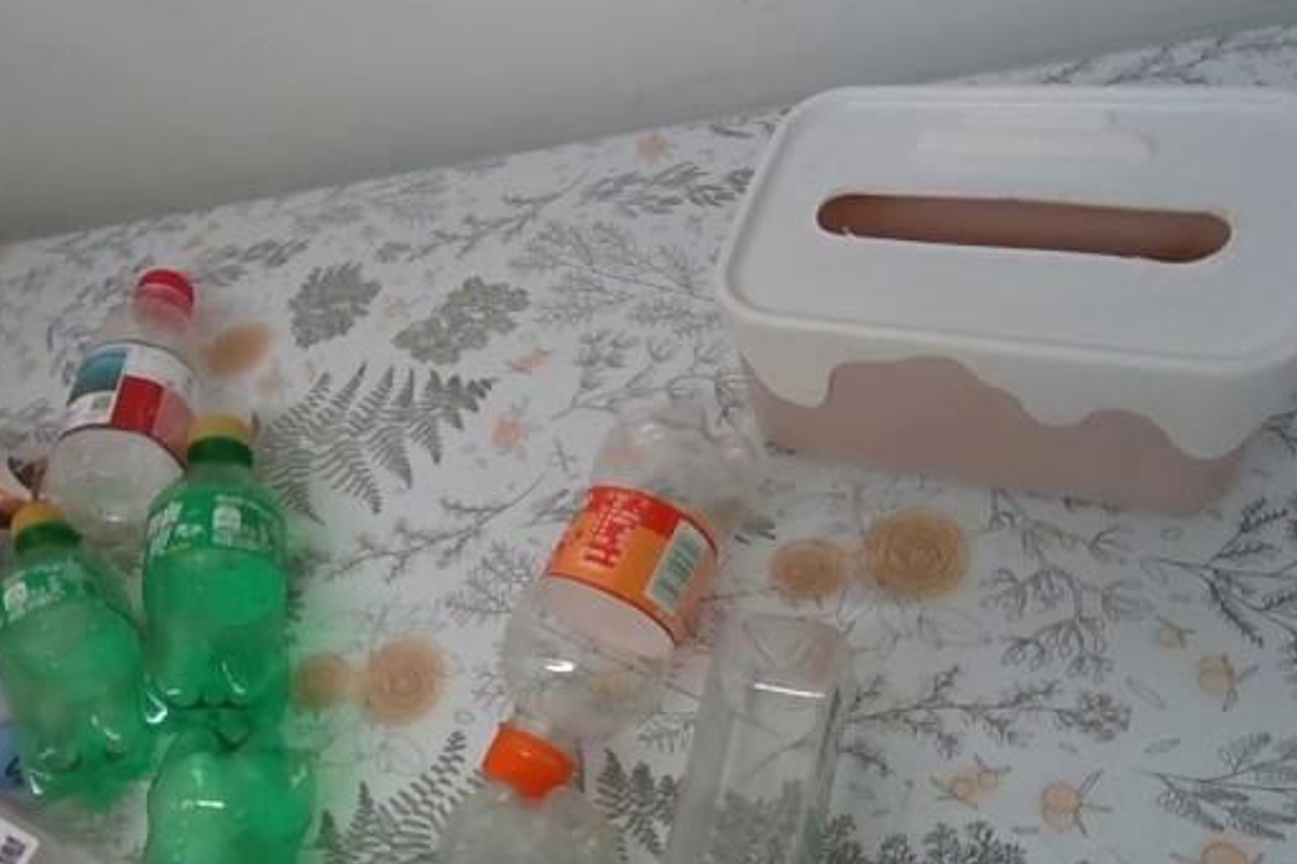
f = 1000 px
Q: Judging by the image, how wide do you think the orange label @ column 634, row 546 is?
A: 0.056 meters.
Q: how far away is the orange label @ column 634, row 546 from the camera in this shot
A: 0.358 meters.
